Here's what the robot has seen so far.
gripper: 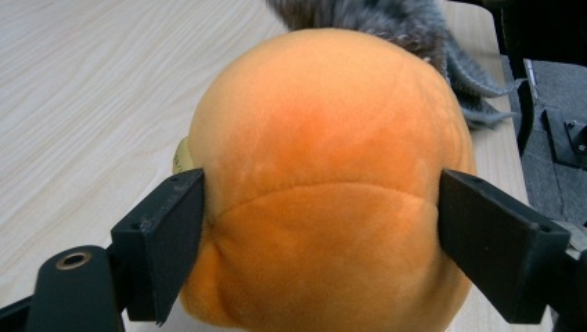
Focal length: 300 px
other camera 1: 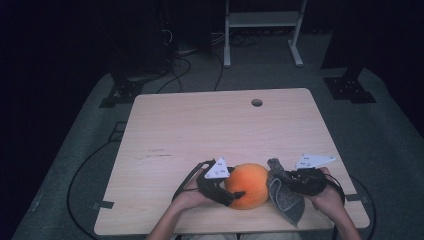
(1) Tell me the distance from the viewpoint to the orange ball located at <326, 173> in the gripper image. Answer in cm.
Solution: 7.9 cm.
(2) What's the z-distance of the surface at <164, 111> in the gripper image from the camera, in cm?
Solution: 23.2 cm.
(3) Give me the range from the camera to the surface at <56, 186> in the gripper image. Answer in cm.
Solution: 18.8 cm.
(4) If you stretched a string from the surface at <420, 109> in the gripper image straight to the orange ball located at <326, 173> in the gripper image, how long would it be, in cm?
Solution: 3.4 cm.
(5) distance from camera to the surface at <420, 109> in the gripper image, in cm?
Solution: 8.6 cm.
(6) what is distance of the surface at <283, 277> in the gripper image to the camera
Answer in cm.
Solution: 7.9 cm.
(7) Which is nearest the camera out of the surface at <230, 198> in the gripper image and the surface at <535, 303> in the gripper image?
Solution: The surface at <535, 303> in the gripper image.
